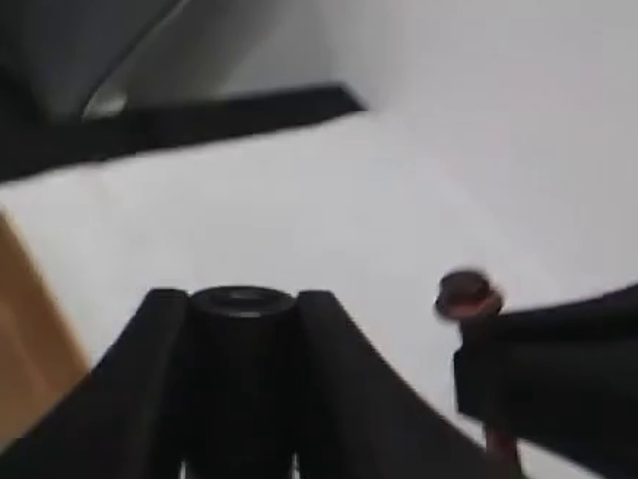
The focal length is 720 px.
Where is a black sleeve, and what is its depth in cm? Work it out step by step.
Position in the image: (238, 342)
Opposite edges: (189, 406), (294, 411)
Apparent span = √((294 − 189)² + (411 − 406)²) = 105 px
Real span ≈ 1.5 cm
Depth = focal length × real span / apparent span = 720 × 1.5 / 105 = 10.3 cm
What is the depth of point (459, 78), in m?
0.761
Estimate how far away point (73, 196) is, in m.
0.566
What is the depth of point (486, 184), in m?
0.758
